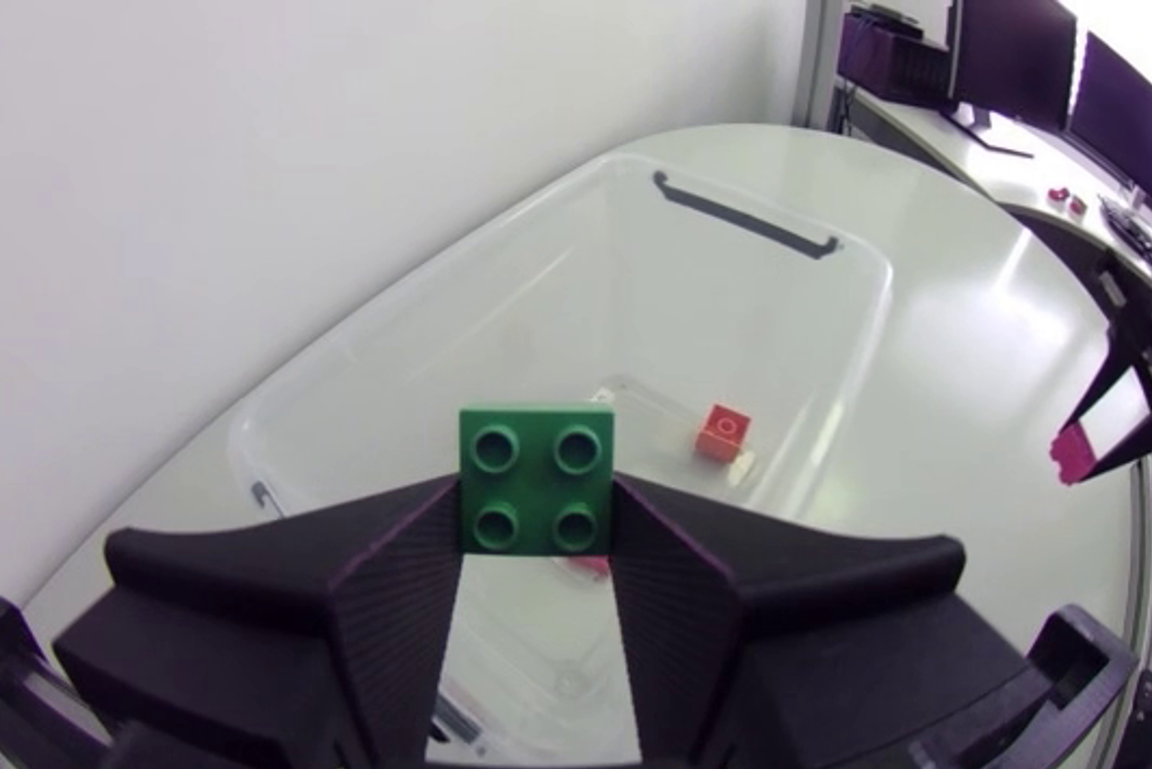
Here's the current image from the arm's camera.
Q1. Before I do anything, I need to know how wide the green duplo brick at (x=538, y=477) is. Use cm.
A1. 3.2

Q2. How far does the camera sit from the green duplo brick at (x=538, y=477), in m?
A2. 0.100

